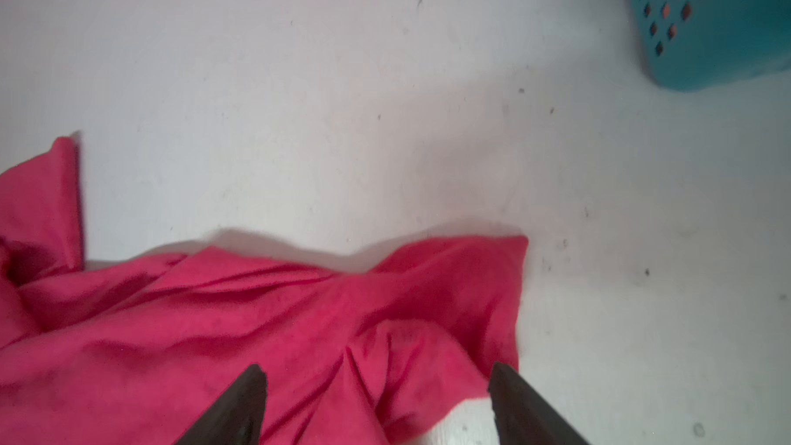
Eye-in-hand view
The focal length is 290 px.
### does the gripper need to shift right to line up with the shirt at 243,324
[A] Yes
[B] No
B

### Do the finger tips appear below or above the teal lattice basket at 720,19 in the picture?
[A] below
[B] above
A

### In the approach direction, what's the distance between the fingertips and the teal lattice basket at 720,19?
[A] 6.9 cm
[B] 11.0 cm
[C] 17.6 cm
A

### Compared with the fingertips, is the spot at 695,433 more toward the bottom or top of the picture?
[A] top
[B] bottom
B

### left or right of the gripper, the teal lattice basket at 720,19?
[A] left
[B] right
B

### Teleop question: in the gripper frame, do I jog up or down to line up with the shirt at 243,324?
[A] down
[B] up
A

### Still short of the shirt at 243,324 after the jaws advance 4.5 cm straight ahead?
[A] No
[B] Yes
B

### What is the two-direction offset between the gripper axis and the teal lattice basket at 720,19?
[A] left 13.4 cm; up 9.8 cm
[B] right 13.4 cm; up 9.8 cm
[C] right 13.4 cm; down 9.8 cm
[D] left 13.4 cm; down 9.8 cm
B

